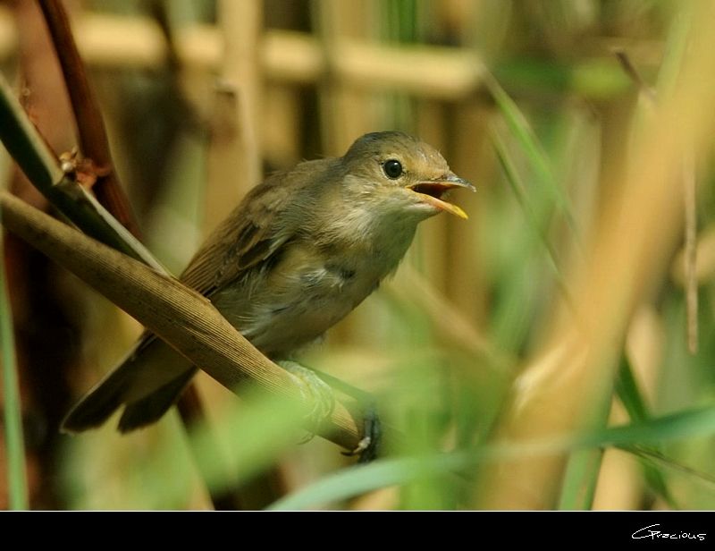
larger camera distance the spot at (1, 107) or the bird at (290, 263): bird at (290, 263)
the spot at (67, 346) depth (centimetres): 38.3
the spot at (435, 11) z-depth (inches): 18.3
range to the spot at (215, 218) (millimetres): 387
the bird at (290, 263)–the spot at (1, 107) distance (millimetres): 122
